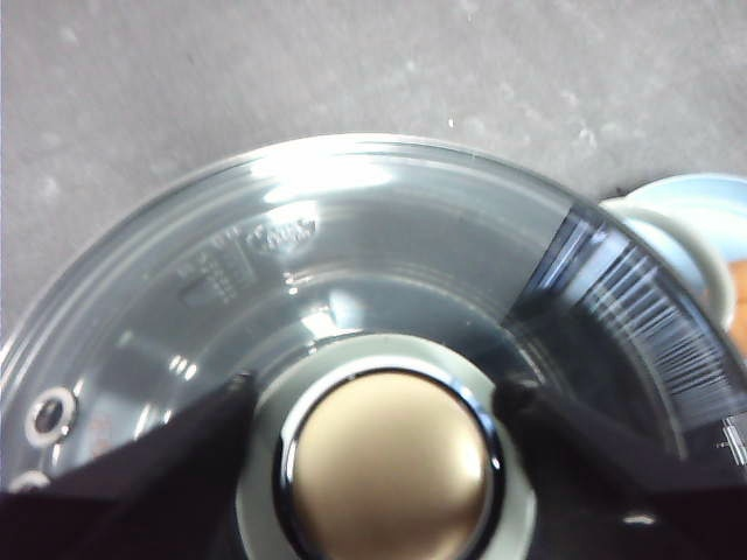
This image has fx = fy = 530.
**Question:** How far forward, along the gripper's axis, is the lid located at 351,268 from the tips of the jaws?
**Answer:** 0.10 m

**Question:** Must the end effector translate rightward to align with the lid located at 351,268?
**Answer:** no

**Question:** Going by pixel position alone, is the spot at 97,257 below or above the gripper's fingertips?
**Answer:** above

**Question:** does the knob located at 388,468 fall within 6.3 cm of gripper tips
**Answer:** yes

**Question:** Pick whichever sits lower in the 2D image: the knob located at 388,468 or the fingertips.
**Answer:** the knob located at 388,468

